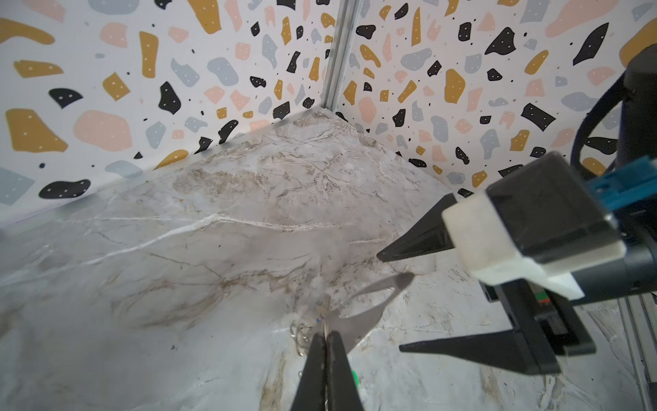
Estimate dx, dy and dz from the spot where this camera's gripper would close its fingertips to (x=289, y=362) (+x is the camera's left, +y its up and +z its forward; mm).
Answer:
(35, -93, 150)

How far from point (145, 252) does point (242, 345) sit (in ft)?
0.530

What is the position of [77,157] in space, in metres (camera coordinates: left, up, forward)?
(0.323, 0.074, 0.300)

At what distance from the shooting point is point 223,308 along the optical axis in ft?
0.859

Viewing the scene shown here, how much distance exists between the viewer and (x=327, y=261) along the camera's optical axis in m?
0.330

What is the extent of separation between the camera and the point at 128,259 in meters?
0.271

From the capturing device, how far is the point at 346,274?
1.060ft

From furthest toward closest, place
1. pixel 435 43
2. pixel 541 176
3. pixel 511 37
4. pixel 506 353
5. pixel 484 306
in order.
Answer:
pixel 435 43 → pixel 511 37 → pixel 484 306 → pixel 506 353 → pixel 541 176

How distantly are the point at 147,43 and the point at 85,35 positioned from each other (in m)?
0.060

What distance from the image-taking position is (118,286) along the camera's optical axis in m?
0.250

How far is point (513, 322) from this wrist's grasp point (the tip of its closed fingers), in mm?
125

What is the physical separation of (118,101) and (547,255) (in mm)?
441

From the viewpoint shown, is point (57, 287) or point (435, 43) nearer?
point (57, 287)

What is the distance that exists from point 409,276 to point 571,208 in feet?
0.940

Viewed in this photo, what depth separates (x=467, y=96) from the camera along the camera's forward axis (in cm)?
47.4

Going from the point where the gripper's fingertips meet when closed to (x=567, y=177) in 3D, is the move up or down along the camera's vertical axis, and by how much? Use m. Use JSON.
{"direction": "up", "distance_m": 0.064}

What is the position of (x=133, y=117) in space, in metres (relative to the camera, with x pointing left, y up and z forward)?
(0.269, 0.132, 0.324)

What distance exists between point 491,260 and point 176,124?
44.9 centimetres

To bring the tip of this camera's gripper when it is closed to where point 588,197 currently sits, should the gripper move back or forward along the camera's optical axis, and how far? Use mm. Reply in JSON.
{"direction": "back", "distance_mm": 20}

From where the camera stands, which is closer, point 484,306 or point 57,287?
point 57,287

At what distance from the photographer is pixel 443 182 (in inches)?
22.95

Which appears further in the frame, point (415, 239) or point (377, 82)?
point (377, 82)

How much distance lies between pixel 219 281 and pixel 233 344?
7.1cm

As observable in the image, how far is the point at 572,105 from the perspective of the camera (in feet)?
1.287

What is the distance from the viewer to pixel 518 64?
409mm

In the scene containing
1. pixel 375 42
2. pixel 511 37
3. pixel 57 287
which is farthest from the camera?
pixel 375 42

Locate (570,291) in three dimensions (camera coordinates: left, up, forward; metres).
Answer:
(-0.133, -0.037, 0.123)
